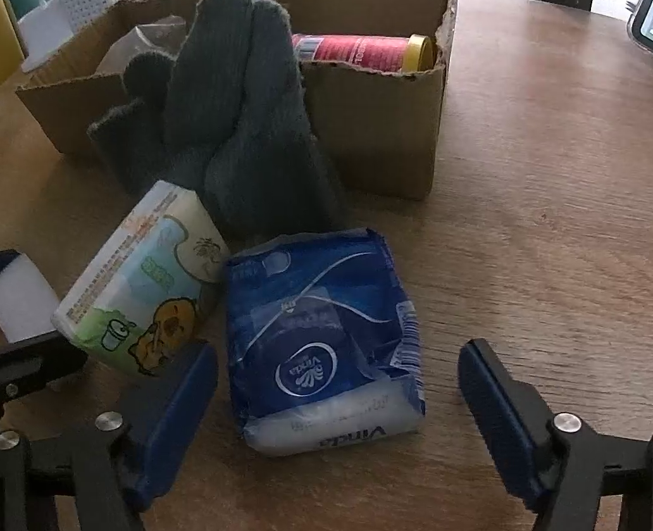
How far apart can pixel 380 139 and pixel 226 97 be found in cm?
5.8

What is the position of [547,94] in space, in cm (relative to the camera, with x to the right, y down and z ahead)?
(13.8, -10.5, 19.8)

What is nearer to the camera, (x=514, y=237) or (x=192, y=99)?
(x=192, y=99)

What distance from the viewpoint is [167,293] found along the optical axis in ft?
0.390

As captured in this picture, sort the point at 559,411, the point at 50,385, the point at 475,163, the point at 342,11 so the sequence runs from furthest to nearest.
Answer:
the point at 342,11 → the point at 475,163 → the point at 50,385 → the point at 559,411

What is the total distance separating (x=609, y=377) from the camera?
0.108 metres

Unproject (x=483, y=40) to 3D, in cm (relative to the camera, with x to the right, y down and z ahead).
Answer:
(12.0, -17.1, 24.5)

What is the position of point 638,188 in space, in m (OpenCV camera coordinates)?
(0.159, -0.036, 0.150)

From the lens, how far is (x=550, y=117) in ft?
0.610

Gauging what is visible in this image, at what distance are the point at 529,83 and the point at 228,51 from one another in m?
0.195

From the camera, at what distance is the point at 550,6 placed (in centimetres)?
29.0

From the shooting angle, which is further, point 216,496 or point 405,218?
point 405,218

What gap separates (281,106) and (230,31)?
0.105 ft

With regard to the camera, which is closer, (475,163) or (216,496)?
(216,496)

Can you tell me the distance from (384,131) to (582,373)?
0.113 m

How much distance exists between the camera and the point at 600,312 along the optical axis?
0.122 m

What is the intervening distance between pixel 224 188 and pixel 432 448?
112 mm

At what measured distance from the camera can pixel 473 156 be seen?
17.5 centimetres

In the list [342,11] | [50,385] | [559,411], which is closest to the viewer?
[559,411]

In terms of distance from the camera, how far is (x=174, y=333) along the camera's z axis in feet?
0.421

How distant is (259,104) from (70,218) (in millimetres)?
146

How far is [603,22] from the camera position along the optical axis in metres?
0.268

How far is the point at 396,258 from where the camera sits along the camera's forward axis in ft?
0.489
